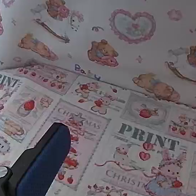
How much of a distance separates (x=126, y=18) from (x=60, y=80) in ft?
0.335

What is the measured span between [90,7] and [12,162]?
0.142 meters

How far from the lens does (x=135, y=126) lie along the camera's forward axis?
0.196 m

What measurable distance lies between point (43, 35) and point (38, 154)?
0.150 meters

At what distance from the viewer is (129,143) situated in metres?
0.185

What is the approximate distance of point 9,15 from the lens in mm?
205

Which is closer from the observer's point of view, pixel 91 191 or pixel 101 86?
pixel 91 191

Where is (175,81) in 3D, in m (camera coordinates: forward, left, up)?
(0.191, -0.070, 0.015)

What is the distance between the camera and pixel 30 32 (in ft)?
0.697

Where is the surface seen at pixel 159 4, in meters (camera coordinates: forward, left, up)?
(0.142, -0.042, 0.066)

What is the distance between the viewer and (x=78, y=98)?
216 millimetres

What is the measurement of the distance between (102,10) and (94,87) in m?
0.083

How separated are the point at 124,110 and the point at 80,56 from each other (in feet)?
0.214

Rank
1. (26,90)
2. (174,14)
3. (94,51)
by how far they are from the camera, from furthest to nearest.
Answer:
1. (26,90)
2. (94,51)
3. (174,14)

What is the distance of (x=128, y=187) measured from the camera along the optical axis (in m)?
0.160

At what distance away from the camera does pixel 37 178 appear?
84 millimetres

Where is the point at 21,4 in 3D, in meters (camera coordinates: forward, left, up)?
(0.190, 0.078, 0.083)

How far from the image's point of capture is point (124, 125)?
0.197m

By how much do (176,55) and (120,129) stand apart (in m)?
0.081

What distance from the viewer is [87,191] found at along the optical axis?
15.8 centimetres

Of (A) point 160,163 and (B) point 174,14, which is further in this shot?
(A) point 160,163

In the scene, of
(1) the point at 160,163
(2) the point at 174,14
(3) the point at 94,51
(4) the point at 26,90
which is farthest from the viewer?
(4) the point at 26,90
